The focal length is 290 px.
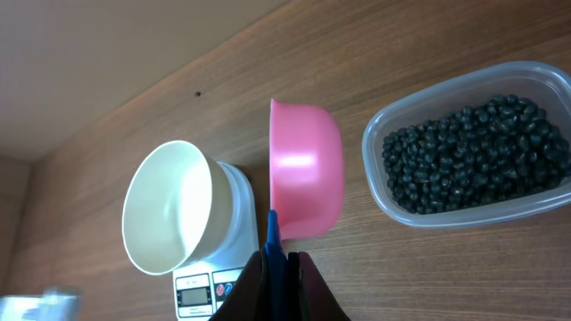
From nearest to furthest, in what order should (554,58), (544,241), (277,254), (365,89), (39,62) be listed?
1. (277,254)
2. (544,241)
3. (554,58)
4. (365,89)
5. (39,62)

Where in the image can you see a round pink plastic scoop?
[308,169]

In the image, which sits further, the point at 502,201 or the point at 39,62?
the point at 39,62

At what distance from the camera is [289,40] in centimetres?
46.5

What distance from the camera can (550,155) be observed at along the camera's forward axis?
22.0cm

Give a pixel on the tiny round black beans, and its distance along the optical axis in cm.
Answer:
(472,152), 24.0 cm

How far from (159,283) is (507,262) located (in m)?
0.470

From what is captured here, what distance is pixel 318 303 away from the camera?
6.2cm

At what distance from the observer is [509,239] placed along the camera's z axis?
10.18 inches

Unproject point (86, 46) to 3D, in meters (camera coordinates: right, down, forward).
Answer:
(-0.363, -0.209, 0.530)

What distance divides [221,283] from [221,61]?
38.4cm

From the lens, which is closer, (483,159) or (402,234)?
(483,159)

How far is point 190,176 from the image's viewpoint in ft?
1.402

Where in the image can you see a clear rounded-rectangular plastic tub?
[376,192]

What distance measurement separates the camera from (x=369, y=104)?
36.3cm

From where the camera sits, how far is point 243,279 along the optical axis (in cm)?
7.3

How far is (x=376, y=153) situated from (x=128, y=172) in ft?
1.732

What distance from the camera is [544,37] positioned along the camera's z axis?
0.285m

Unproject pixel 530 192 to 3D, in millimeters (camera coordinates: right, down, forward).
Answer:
(193, 25, 223)

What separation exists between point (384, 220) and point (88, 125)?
78.1cm
